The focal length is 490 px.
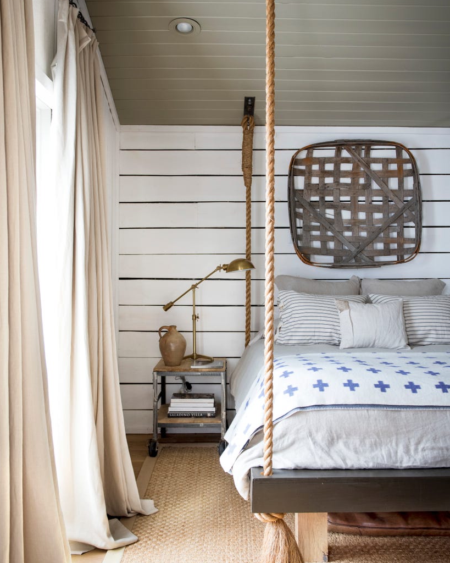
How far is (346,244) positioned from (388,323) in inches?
32.7

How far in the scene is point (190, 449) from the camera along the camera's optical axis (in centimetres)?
315

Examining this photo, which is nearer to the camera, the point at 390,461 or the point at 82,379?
the point at 390,461

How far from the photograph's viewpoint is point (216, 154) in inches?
138

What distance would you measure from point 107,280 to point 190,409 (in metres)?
1.08

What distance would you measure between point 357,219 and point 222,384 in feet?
4.93

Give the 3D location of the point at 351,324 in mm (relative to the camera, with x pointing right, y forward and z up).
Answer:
(719, 2767, -242)

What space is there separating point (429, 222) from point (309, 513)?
2406 millimetres

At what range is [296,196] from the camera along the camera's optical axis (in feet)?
11.3

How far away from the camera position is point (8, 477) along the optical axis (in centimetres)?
129

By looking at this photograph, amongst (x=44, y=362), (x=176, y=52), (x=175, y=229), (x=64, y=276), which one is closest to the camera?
(x=44, y=362)

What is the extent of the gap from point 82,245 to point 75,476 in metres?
0.95

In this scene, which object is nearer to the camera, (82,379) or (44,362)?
(44,362)

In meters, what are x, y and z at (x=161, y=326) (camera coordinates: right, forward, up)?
(-0.45, 3.47, -0.32)

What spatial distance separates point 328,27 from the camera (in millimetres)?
2784

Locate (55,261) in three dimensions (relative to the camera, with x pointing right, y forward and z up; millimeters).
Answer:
(-685, 1998, 81)

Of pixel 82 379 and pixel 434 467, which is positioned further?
pixel 82 379

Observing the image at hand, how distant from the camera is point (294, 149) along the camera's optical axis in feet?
11.5

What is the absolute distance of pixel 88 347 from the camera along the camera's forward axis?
6.93 ft

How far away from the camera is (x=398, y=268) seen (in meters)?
3.47

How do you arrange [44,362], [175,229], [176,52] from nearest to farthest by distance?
[44,362] < [176,52] < [175,229]

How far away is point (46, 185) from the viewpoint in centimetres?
222

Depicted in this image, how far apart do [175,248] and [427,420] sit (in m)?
2.18
